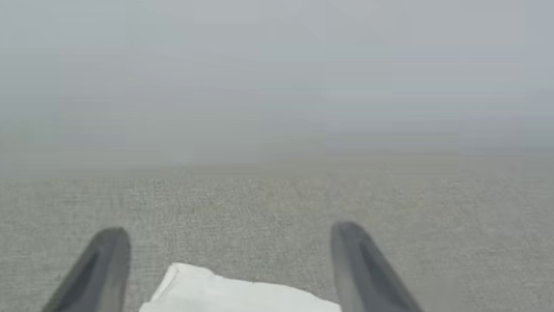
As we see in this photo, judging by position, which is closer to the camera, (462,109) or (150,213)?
(150,213)

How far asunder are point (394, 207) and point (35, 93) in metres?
0.298

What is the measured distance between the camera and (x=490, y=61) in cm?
47.2

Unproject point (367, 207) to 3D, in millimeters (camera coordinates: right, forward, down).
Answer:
(56, 318, 32)

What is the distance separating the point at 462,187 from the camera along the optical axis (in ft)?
1.151

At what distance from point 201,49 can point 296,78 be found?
8.6 cm

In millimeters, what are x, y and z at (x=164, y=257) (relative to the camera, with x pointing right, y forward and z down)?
(-59, 262, 53)

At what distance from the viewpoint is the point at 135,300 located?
0.783 feet

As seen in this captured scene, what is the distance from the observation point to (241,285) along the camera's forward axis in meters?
0.254

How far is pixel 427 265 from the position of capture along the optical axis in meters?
0.288

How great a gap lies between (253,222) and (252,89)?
18.2 centimetres

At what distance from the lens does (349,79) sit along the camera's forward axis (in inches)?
17.99

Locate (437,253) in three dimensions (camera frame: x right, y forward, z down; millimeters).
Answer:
(93, 296, 57)

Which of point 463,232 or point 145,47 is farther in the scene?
point 145,47

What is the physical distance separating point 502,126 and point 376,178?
0.261 metres

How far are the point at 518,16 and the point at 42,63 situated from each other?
1.276 feet

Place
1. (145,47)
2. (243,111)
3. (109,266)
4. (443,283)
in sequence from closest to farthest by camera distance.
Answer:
(109,266)
(443,283)
(145,47)
(243,111)

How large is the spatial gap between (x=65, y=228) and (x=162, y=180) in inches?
2.54

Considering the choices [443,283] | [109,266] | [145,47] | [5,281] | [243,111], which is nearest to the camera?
[109,266]

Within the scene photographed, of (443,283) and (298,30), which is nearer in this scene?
(443,283)

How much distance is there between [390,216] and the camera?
316 mm

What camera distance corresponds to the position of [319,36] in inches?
16.55

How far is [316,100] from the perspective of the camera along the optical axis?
46.8 cm
